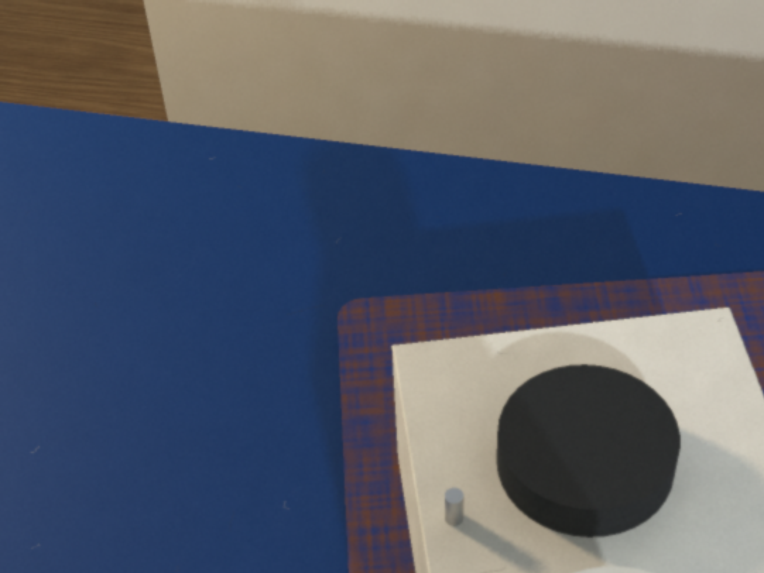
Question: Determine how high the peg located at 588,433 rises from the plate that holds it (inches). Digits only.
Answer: 0.4

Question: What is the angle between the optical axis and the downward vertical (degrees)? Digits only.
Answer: 44

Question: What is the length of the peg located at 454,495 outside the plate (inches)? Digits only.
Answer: 0.4

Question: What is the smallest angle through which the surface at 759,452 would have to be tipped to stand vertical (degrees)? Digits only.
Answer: 90

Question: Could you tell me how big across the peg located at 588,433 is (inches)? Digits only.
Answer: 1.7

